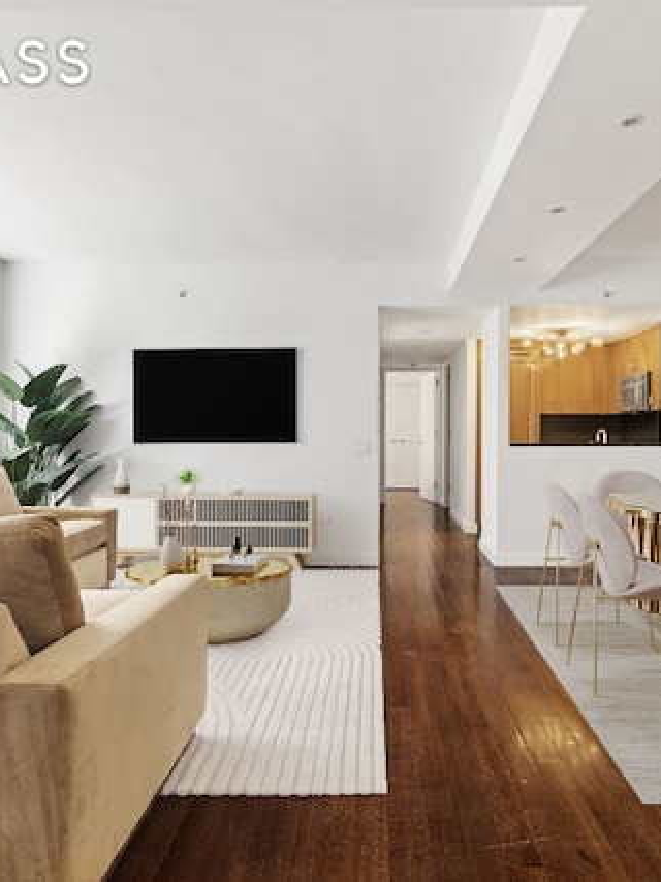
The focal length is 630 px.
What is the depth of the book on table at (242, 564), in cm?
333.8
